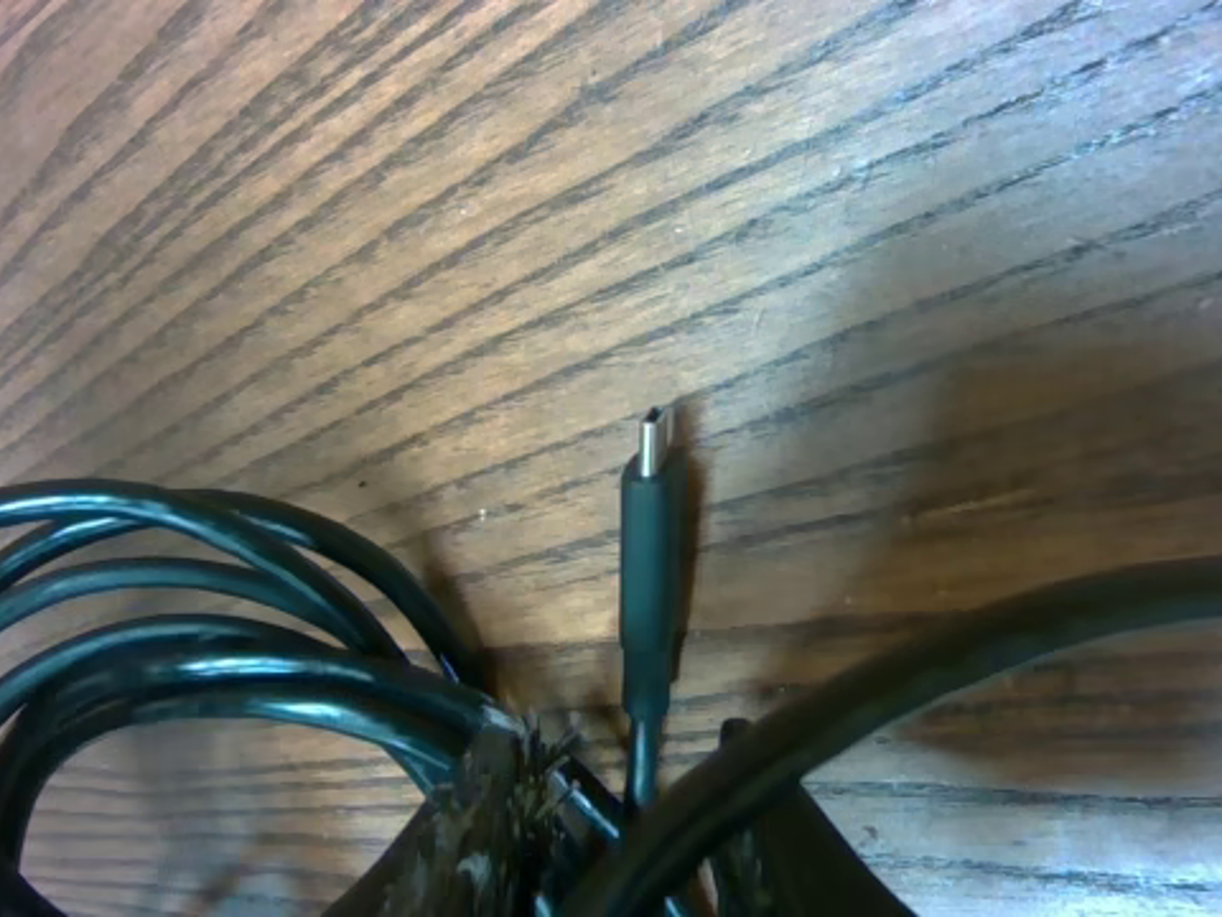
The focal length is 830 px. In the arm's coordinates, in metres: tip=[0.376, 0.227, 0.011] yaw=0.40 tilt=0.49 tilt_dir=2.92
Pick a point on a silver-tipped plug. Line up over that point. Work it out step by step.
Silver-tipped plug: pixel (647, 538)
Spot straight below the gripper: (695, 691)
Offset right in the picture ~ -0.005 m
Offset up in the picture ~ 0.023 m
Picture right, in the arm's axes = (cos(yaw), sin(yaw)) = (cos(0.40), sin(0.40)) = (0.921, 0.389)
Picture up, in the arm's axes = (-sin(yaw), cos(yaw)) = (-0.389, 0.921)
Move = offset right * picture right + offset up * picture up = -0.005 * (0.921, 0.389) + 0.023 * (-0.389, 0.921) = (-0.014, 0.019) m
Goal = tip + move = (0.376, 0.227) + (-0.014, 0.019) = (0.362, 0.246) m
Length of the move = sqrt((-0.014)**2 + 0.019**2) = 0.024 m
Lined up to begin with (within 0.02 m)? 0.024 >= 0.02, so no
